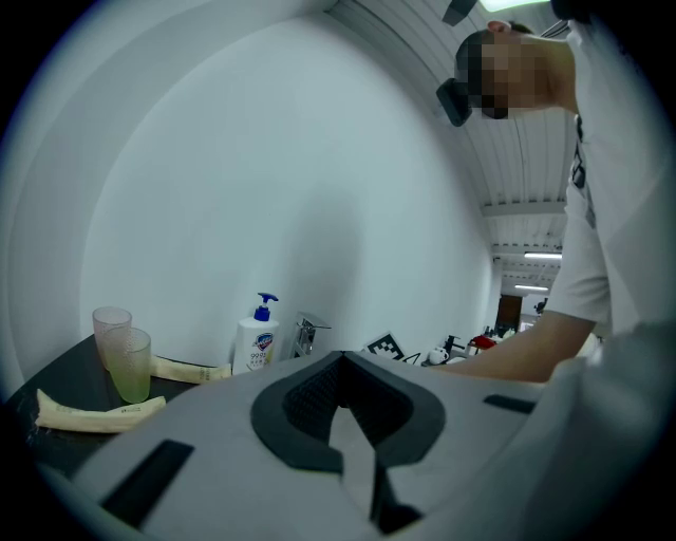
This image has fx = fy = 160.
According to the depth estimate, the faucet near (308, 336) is 0.337 m from the camera.
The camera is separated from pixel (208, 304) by 0.289 m.
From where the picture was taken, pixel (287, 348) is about 0.402 m away.
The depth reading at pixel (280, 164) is 0.356 m.
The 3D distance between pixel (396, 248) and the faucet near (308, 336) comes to 0.492 m.
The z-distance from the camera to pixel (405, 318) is 0.714 m.
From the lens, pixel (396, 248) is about 0.640 m away.
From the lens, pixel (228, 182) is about 0.293 m away.
